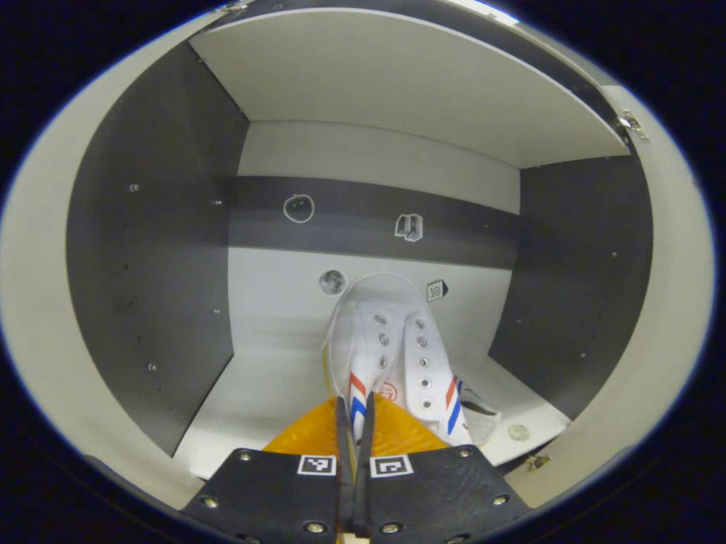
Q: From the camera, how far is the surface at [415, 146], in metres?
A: ~0.217 metres
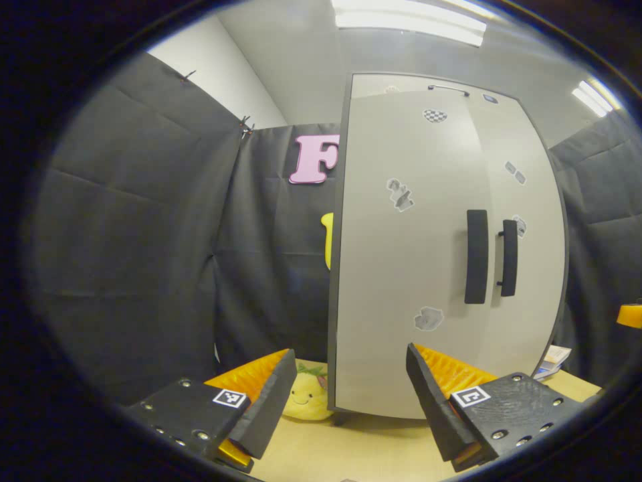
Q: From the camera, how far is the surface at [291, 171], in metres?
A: ~1.041 metres
